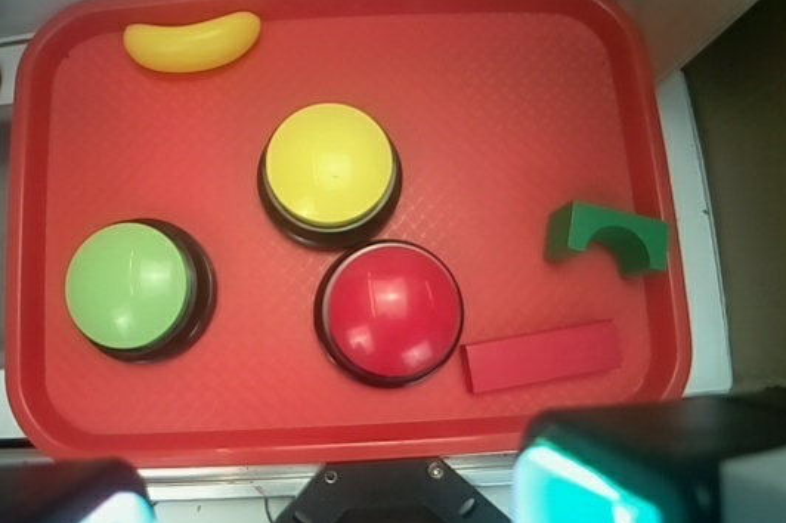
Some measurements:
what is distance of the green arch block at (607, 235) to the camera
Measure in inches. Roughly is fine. 11 inches
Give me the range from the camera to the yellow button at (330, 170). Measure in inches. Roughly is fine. 10 inches
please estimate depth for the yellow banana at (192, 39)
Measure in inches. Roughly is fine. 11 inches
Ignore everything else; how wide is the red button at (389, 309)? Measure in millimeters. 79 millimeters
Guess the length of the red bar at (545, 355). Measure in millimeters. 96 millimeters
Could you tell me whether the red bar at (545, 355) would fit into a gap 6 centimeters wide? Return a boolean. true
